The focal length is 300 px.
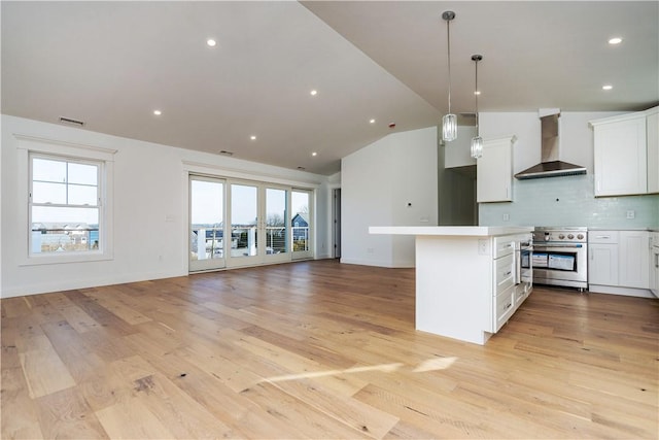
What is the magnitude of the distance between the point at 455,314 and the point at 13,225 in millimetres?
5567

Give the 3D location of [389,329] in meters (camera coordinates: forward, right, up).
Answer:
(2.75, 0.55, -0.99)

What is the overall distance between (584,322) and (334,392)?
273 cm

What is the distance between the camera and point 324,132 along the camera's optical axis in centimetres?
609

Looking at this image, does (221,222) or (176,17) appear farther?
(221,222)

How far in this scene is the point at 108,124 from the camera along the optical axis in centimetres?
454

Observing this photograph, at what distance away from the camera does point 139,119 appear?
450 cm

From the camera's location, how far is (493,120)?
5.14 meters

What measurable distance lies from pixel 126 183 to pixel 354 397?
16.8 ft

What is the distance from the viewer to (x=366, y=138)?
6.87 meters

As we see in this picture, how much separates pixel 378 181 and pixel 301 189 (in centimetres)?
225

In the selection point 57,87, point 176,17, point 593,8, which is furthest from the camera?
point 57,87

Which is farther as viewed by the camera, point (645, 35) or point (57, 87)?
point (57, 87)

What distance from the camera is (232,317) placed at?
122 inches

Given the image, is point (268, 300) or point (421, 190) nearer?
point (268, 300)

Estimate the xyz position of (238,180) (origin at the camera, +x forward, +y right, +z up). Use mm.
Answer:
(6742, -2035, 874)

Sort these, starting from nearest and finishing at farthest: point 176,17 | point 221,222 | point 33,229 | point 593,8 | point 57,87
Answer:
1. point 593,8
2. point 176,17
3. point 57,87
4. point 33,229
5. point 221,222

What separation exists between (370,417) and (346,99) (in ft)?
15.0

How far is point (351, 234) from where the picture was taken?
760 centimetres

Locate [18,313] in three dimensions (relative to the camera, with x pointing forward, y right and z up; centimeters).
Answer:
(326, -336, -101)

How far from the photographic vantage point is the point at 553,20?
8.15 feet

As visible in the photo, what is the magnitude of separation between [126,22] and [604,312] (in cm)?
568

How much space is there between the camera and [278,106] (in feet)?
15.8
